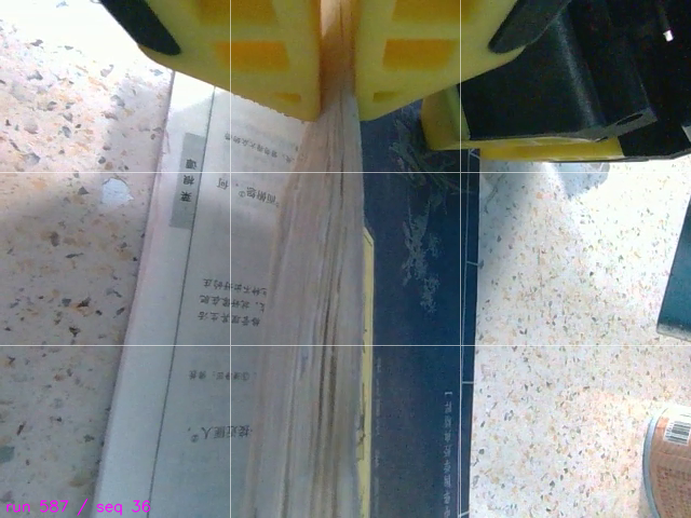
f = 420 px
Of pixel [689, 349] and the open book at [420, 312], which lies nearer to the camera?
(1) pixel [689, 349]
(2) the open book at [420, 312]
(2)
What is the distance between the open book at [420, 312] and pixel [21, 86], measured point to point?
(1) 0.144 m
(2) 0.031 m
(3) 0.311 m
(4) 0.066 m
(1)
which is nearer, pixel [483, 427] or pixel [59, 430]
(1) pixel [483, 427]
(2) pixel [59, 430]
(2)
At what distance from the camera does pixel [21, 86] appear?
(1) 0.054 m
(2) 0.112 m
(2)
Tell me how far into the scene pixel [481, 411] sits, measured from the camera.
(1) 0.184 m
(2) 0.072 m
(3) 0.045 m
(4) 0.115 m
(1)
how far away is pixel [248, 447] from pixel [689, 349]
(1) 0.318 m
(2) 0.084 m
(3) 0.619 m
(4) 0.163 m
(1)
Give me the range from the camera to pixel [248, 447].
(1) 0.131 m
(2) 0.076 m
(1)
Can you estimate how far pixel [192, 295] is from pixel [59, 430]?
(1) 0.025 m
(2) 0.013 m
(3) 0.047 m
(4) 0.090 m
(3)
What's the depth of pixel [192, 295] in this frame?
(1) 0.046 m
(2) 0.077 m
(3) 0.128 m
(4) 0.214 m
(3)
